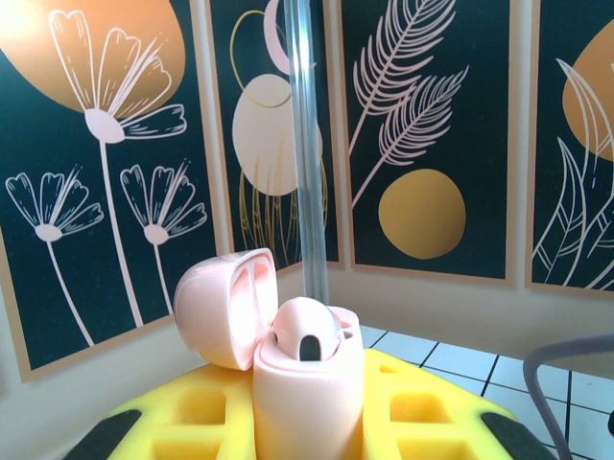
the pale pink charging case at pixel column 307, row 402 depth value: 2.4 in
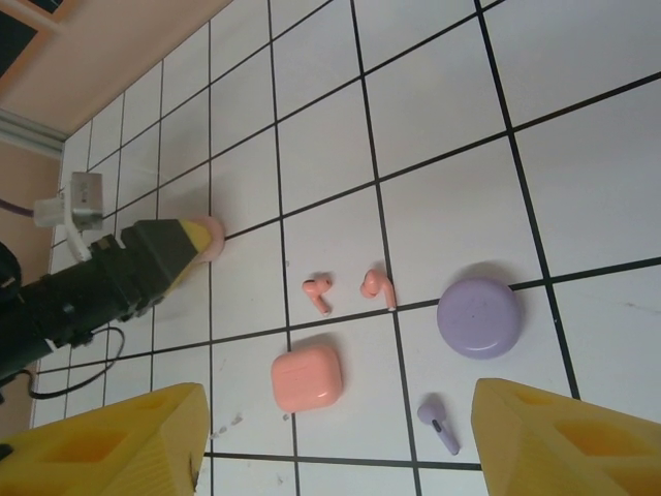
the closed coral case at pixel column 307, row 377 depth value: 11.8 in
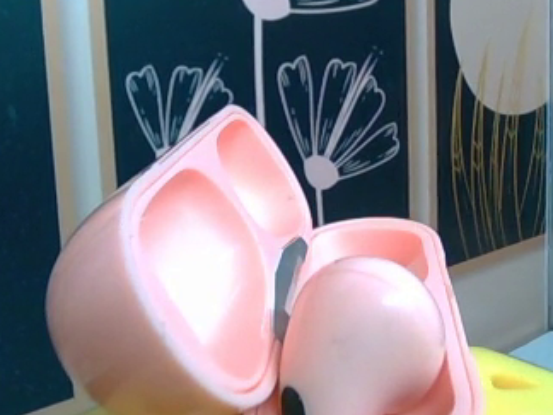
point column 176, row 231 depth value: 2.8 in
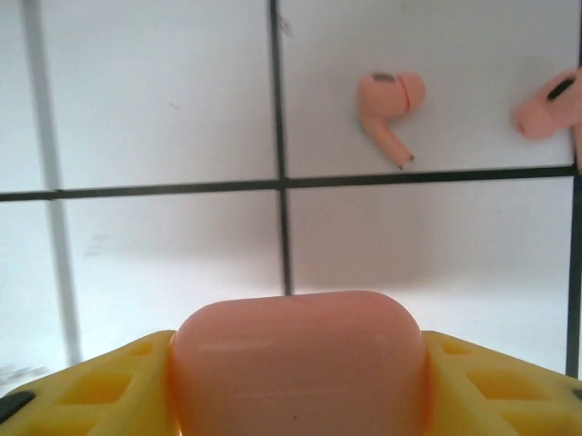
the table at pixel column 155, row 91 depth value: 5.4 in
